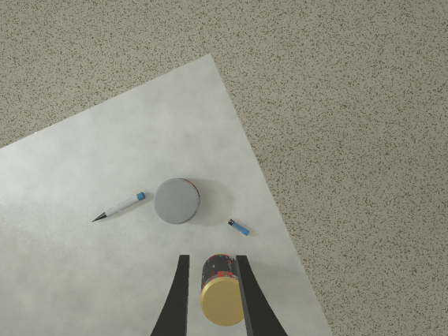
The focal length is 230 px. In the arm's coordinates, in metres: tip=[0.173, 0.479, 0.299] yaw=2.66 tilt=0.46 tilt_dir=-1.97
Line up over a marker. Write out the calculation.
Marker: pixel (122, 206)
Going straight down, the gripper lands at: (210, 201)
Gap right in the picture ≈ -0.170 m
Gap up in the picture ≈ -0.009 m
Picture right, in the arm's axes = (cos(yaw), sin(yaw)) = (cos(2.66), sin(2.66)) = (-0.886, 0.463)
Picture up, in the arm's axes = (-sin(yaw), cos(yaw)) = (-0.463, -0.886)
Move = gap right * picture right + gap up * picture up = -0.170 * (-0.886, 0.463) + (-0.009) * (-0.463, -0.886) = (0.155, -0.071) m
New position = tip + move = (0.173, 0.479) + (0.155, -0.071) = (0.328, 0.408) m
Distance to move = sqrt(0.155^2 + (-0.071)^2) = 0.170 m
Lined up to begin with (within 0.02 m)? 0.170 >= 0.02, so no
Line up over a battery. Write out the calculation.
Battery: pixel (238, 226)
Going straight down, the gripper lands at: (210, 201)
Gap right in the picture ≈ 0.054 m
Gap up in the picture ≈ -0.046 m
Picture right, in the arm's axes = (cos(yaw), sin(yaw)) = (cos(2.66), sin(2.66)) = (-0.886, 0.463)
Picture up, in the arm's axes = (-sin(yaw), cos(yaw)) = (-0.463, -0.886)
Move = gap right * picture right + gap up * picture up = 0.054 * (-0.886, 0.463) + (-0.046) * (-0.463, -0.886) = (-0.027, 0.066) m
New position = tip + move = (0.173, 0.479) + (-0.027, 0.066) = (0.146, 0.545) m
Distance to move = sqrt((-0.027)^2 + 0.066^2) = 0.071 m
Lined up to begin with (within 0.02 m)? 0.071 >= 0.02, so no
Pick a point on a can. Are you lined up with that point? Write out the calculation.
Can: pixel (177, 200)
Going straight down, the gripper lands at: (210, 201)
Gap right in the picture ≈ -0.060 m
Gap up in the picture ≈ 0.005 m
Picture right, in the arm's axes = (cos(yaw), sin(yaw)) = (cos(2.66), sin(2.66)) = (-0.886, 0.463)
Picture up, in the arm's axes = (-sin(yaw), cos(yaw)) = (-0.463, -0.886)
Move = gap right * picture right + gap up * picture up = -0.060 * (-0.886, 0.463) + 0.005 * (-0.463, -0.886) = (0.051, -0.032) m
New position = tip + move = (0.173, 0.479) + (0.051, -0.032) = (0.224, 0.447) m
Distance to move = sqrt(0.051^2 + (-0.032)^2) = 0.060 m
Lined up (within 0.02 m)? 0.060 >= 0.02, so no
